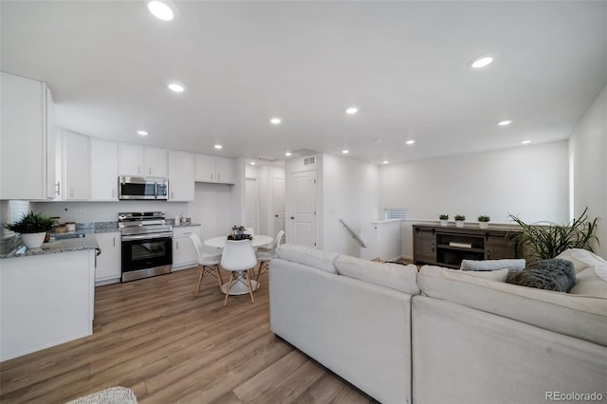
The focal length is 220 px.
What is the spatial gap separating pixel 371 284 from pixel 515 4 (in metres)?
1.80

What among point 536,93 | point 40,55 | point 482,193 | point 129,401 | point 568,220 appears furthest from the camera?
point 482,193

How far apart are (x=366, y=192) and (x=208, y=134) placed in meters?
4.11

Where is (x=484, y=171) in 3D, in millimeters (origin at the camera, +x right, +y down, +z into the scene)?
(3846, -656, 4781)

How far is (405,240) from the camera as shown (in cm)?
577

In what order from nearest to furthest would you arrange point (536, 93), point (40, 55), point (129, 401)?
point (129, 401) → point (40, 55) → point (536, 93)

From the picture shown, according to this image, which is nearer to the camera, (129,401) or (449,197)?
(129,401)

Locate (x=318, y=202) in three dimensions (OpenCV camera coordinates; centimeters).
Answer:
(32, 1, 484)

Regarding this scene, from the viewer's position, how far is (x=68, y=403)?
4.63ft

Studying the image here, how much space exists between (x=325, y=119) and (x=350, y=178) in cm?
273

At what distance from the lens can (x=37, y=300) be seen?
2.08 m

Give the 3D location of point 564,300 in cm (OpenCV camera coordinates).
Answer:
(117, 44, 101)

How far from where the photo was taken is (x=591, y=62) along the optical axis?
1.71m

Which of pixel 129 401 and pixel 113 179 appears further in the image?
pixel 113 179

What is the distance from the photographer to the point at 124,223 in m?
4.14

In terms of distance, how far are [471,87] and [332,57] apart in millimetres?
1428

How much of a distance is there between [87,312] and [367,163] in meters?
5.85

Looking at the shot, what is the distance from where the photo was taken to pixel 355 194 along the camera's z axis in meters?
5.61

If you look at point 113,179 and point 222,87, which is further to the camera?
point 113,179

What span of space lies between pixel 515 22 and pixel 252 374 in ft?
9.72

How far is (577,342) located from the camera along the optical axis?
914 mm

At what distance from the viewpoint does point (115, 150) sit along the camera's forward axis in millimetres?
3951

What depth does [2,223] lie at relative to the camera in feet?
7.53
